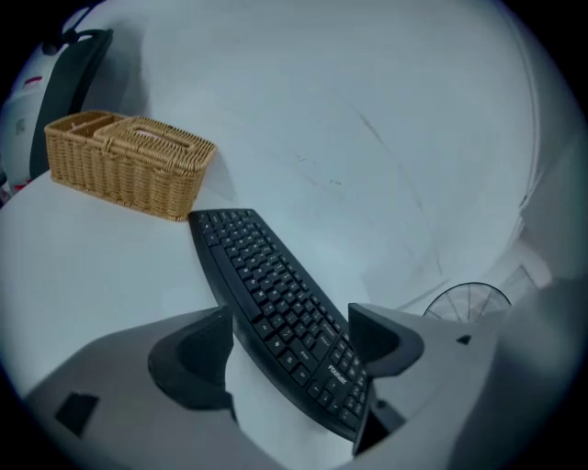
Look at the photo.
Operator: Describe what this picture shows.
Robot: A gripper reaches over a white table that holds a black keyboard and a woven basket, with a round wire fan guard visible in the background at the right.
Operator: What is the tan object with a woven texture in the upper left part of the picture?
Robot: It is a woven wicker basket with a lidded section.
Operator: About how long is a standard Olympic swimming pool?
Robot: A standard Olympic swimming pool is 50 metres long.
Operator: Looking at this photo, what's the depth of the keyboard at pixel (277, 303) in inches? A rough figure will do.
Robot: Approximately 7 inches
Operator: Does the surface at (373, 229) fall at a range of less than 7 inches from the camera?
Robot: No
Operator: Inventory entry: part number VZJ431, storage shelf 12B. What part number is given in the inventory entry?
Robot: The part number is VZJ431.
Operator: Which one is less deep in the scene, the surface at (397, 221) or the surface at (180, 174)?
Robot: The surface at (180, 174)
